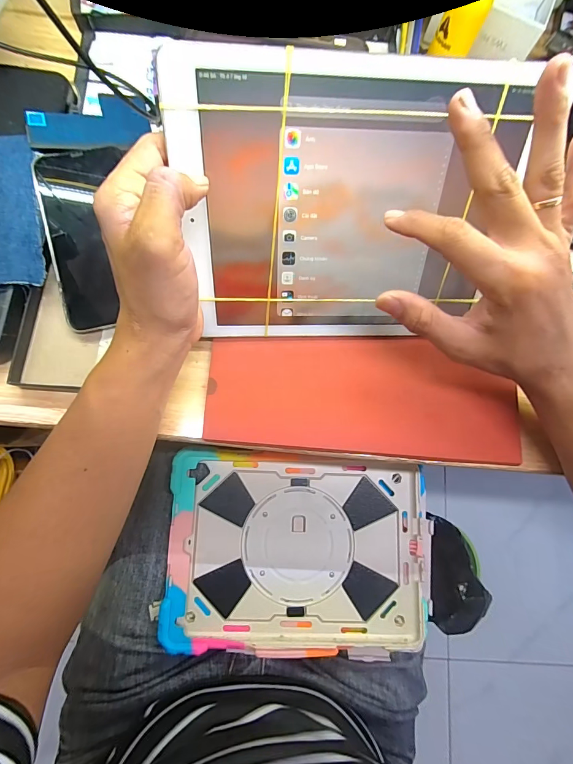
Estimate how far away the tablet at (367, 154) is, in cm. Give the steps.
Endpoints: (164, 137), (531, 137)
True span ≈ 24.5 cm
Apparent span = 531 - 164 = 367 px
Focal length ≈ 360 px
Distance from the camera = focal length * true span / apparent span = 360 * 24.5 / 367 = 24.0 cm
